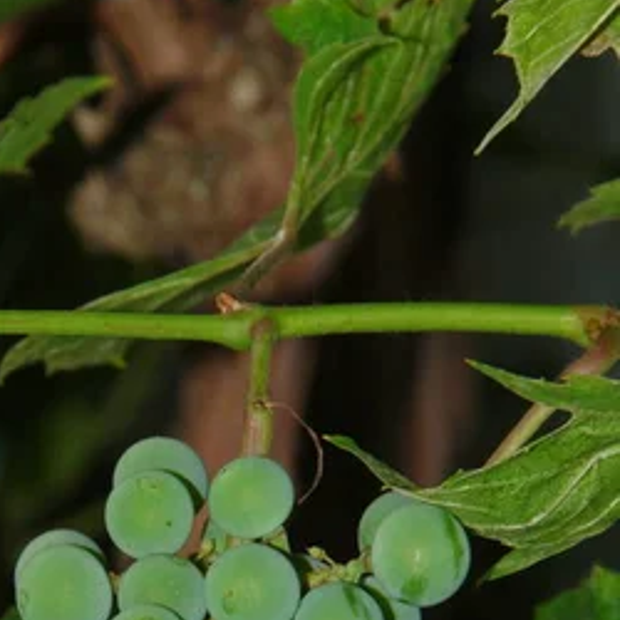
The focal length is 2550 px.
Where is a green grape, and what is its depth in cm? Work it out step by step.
Position in the image: (420, 554)
Edges: (415, 502), (425, 606)
Apparent span = sqrt((425 - 415)^2 + (606 - 502)^2) = 104 px
Physical span ≈ 1.5 cm
Distance from the camera = focal length * physical span / apparent span = 2550 * 1.5 / 104 = 36.8 cm
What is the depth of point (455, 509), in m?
0.36
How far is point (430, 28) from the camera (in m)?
0.44
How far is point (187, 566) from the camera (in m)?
0.37
